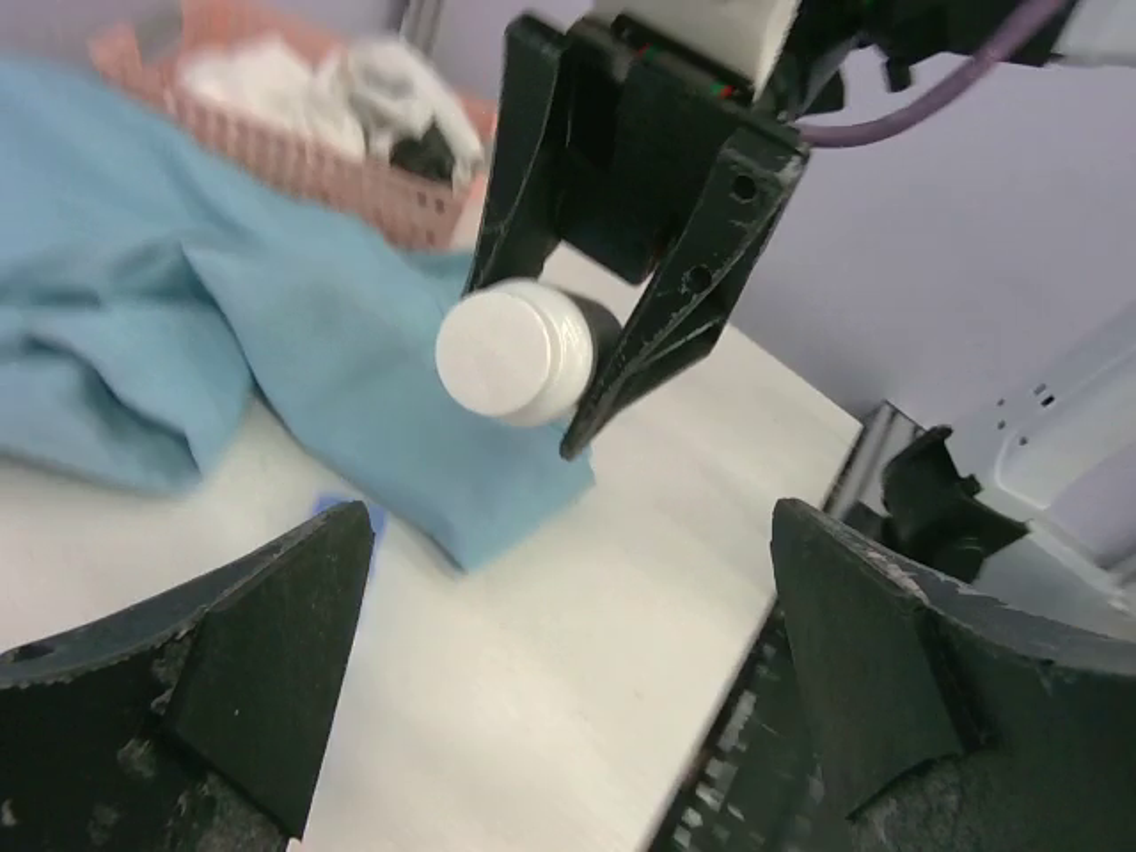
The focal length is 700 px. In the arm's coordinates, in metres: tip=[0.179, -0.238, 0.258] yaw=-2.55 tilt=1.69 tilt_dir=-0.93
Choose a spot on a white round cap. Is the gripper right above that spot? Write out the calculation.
White round cap: pixel (515, 354)
Spot straight below the gripper: (380, 848)
Error right in the image ≈ -0.011 m, after correcting for the viewing angle (in raw pixels, the point is right of the landing spot)
Error up in the image ≈ 0.071 m
Image right, in the arm's axes = (cos(yaw), sin(yaw)) = (cos(-2.55), sin(-2.55)) = (-0.830, -0.558)
Image up, in the arm's axes = (-sin(yaw), cos(yaw)) = (0.558, -0.830)
Move = error right · image right + error up · image up = -0.011 · (-0.830, -0.558) + 0.071 · (0.558, -0.830) = (0.049, -0.053) m
New position = tip + move = (0.179, -0.238) + (0.049, -0.053) = (0.228, -0.291) m
Length of the move = √(0.049² + (-0.053)²) = 0.072 m
Lined up (within 0.02 m)? 0.072 ≥ 0.02, so no
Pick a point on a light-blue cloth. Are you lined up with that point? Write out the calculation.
Light-blue cloth: pixel (167, 284)
Spot straight below the gripper: (380, 848)
Error right in the image ≈ -0.191 m
Error up in the image ≈ 0.264 m
Image right, in the arm's axes = (cos(yaw), sin(yaw)) = (cos(-2.55), sin(-2.55)) = (-0.830, -0.558)
Image up, in the arm's axes = (-sin(yaw), cos(yaw)) = (0.558, -0.830)
Move = error right · image right + error up · image up = -0.191 · (-0.830, -0.558) + 0.264 · (0.558, -0.830) = (0.306, -0.113) m
New position = tip + move = (0.179, -0.238) + (0.306, -0.113) = (0.485, -0.351) m
Length of the move = √(0.306² + (-0.113)²) = 0.326 m
Lined up (within 0.02 m)? 0.326 ≥ 0.02, so no
